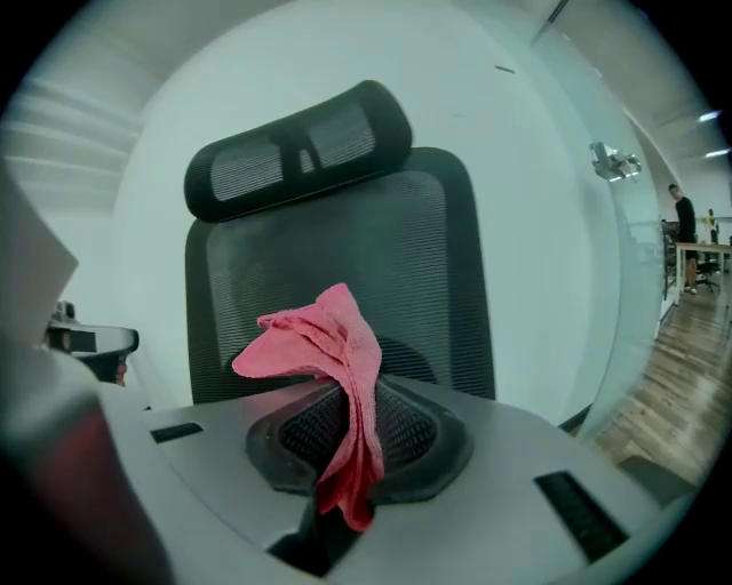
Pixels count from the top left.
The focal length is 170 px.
Question: What's the depth of pixel (x=373, y=208) in this frame? In cm, please.
Answer: ~22.5 cm

Question: What's the depth of pixel (x=388, y=341) in this frame? In cm, please.
Answer: ~18.9 cm

Question: What's the depth of pixel (x=214, y=366) in this frame? In cm, please.
Answer: ~22.0 cm

Question: What's the depth of pixel (x=299, y=231) in this frame? In cm, please.
Answer: ~23.4 cm

Question: What's the depth of pixel (x=438, y=296) in this frame? In cm, please.
Answer: ~19.2 cm

